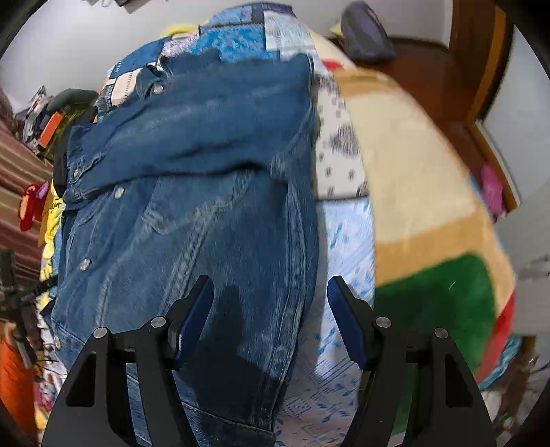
how far behind the spot at pixel (339, 318), depth-wise, is the spot at pixel (327, 314)? Tell me briefly.
=> The spot at pixel (327, 314) sits 3.9 centimeters further back.
depth from camera for the bed at (423, 193)
Tell me briefly.
=> I'd estimate 14.6 centimeters.
Verify: the spot at pixel (422, 151) has smaller depth from the camera than the spot at pixel (356, 84). Yes or no?
=> Yes
So is the spot at pixel (216, 242) further from the camera than 30 centimeters, would you say? Yes or no?
=> No
As seen in the photo, which lies farther from the camera: the spot at pixel (336, 205) or the spot at pixel (173, 336)? Tell me briefly.
=> The farther one is the spot at pixel (336, 205).
The bed at (423, 193) is how far from the spot at pixel (356, 84)? Tell me briefly.
=> Close to 18.8 centimeters.
